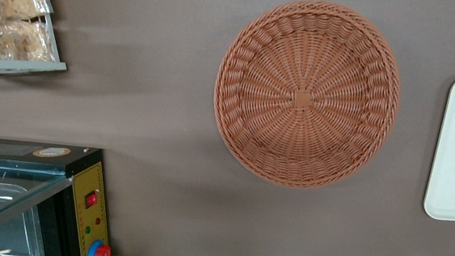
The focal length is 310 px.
Query: From this photo, how wide is the round brown wicker basket (centimeters)? Return JSON.
Result: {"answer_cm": 28.9}
Query: How far away does the round brown wicker basket sit from the point where this was shot (centimeters)? Return JSON.
Result: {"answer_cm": 53.4}
